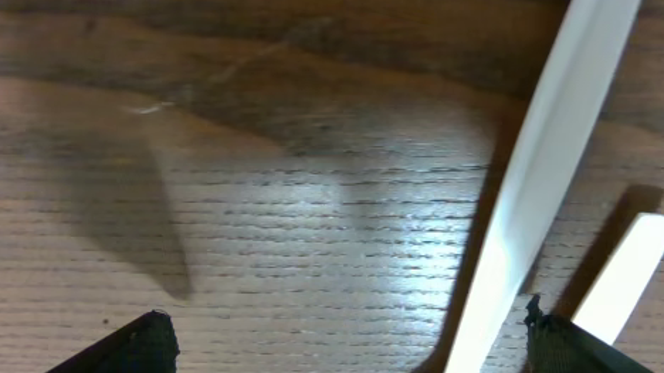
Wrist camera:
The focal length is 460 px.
Operator: Check whether the distance from the camera to the point at (409, 203) is below 2.7 inches.
Robot: no
Operator: What is the distance between the camera and the point at (437, 216)? Answer in a sentence.
Robot: Seen from the camera, the point at (437, 216) lies at a depth of 3.7 inches.
Operator: Is the point at (613, 302) nearer the camera than the point at (132, 0) is?
Robot: no
Operator: How far off is the point at (318, 203) from whoever took this picture? Answer in a sentence.
Robot: From the lens, the point at (318, 203) is about 3.6 inches away.
Operator: how far away is the point at (613, 302) from the point at (132, 0)
Answer in a sentence.
Robot: The actual distance between the point at (132, 0) and the point at (613, 302) is close to 4.5 inches.
Operator: how far the point at (318, 203) from the point at (187, 124)
Answer in a sentence.
Robot: Going straight from the point at (318, 203) to the point at (187, 124) covers 1.1 inches.
